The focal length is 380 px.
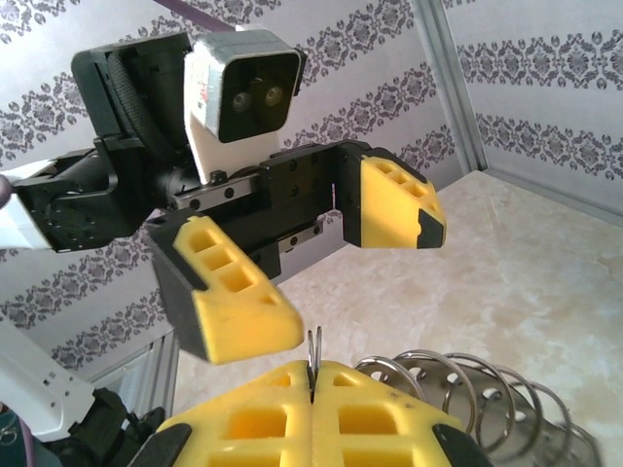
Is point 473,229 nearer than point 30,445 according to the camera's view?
No

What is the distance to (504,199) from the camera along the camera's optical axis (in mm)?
662

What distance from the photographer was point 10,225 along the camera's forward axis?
26.9 centimetres

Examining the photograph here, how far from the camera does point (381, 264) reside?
682mm

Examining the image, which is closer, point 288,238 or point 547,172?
point 288,238

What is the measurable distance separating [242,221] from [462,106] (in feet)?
2.26

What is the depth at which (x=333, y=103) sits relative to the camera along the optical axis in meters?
0.72

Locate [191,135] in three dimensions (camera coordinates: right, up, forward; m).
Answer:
(-0.061, 0.051, 0.192)

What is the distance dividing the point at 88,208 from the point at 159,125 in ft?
0.26

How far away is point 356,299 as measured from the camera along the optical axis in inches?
25.11

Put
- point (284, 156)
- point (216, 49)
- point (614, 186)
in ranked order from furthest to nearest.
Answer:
point (614, 186)
point (284, 156)
point (216, 49)

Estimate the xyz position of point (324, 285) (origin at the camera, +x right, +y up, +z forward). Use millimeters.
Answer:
(24, -89, 710)

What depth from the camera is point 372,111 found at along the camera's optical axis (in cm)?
74.2

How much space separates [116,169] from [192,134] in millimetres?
84

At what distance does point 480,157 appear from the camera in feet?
2.63

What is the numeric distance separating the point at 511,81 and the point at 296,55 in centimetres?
56.8

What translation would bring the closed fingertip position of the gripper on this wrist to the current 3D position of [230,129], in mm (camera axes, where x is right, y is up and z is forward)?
(-39, 86, 86)

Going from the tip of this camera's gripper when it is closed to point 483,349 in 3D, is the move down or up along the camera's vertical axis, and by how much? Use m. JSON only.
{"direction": "down", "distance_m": 0.099}

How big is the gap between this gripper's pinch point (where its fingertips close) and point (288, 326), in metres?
0.04

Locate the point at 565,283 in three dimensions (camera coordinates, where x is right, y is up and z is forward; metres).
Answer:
(0.317, -0.058, 0.474)

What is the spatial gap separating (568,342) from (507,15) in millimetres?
454

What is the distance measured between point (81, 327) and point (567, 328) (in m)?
0.84

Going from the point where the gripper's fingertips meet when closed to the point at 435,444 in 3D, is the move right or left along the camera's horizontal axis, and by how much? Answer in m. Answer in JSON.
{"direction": "right", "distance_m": 0.018}

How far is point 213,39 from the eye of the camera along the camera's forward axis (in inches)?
6.33

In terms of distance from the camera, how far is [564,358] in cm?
40.3

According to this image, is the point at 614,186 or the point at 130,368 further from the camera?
the point at 130,368

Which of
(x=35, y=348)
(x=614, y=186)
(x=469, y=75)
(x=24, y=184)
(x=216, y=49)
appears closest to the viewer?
(x=216, y=49)
